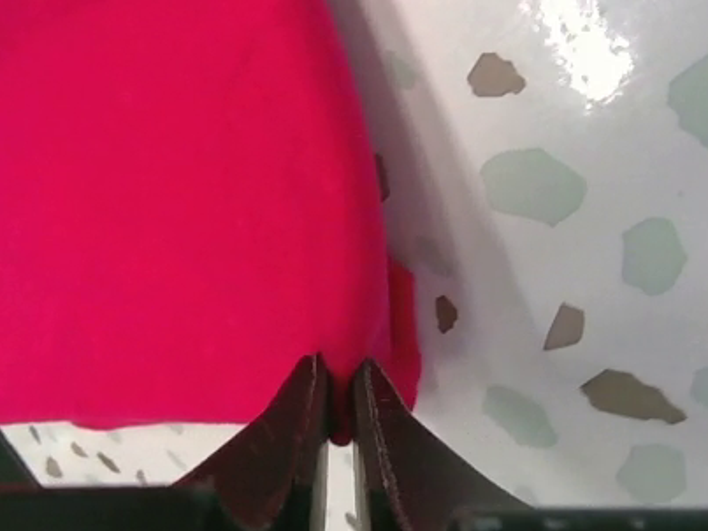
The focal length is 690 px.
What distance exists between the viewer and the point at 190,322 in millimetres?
183

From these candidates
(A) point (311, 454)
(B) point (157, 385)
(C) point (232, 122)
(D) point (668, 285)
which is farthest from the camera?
(B) point (157, 385)

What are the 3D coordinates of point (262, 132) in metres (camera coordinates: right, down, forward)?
(-0.019, -0.028, 0.147)

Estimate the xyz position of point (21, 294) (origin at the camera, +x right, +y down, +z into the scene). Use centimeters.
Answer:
(-10.7, 0.9, 22.0)

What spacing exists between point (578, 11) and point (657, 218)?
0.039m

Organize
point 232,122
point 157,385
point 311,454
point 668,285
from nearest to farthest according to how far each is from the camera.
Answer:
point 311,454
point 668,285
point 232,122
point 157,385

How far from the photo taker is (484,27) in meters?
0.128

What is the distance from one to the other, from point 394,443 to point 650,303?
6.7cm

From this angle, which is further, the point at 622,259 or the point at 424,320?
the point at 424,320

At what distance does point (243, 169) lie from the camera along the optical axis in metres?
0.154

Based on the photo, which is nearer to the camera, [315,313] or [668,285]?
[668,285]

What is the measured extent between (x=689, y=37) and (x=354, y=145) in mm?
62

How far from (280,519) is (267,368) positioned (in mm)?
107

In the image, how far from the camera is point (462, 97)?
0.136m

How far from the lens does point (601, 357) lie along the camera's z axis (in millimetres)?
144

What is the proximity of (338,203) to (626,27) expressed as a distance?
62 mm

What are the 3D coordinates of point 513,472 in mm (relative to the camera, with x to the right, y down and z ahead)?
(40, 52, 172)

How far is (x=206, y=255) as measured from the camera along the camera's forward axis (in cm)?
17.0

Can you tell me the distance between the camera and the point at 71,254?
198 mm

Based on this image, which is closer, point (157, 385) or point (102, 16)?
point (102, 16)

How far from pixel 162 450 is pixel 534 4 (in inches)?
8.71

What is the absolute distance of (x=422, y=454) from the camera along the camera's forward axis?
0.295 feet

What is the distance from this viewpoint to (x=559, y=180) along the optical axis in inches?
5.21
